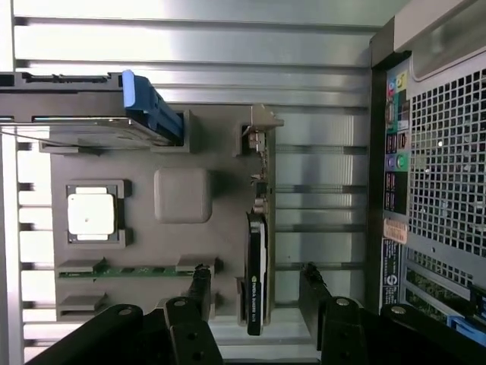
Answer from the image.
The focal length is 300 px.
Across, is the gpu seen at [257, 259] bigger than 3 centimetres? Answer yes or no. -> no
How far away from the viewer does the bracket seen at [263, 122] sit? A rough figure will do. -> 17 centimetres
How long is the gpu seen at [257, 259], measured along its longest visible side? A rough figure will do. -> 9 centimetres
Tell me the distance from the viewpoint to the gpu seen at [257, 259]. A rough figure will do. -> 22 centimetres
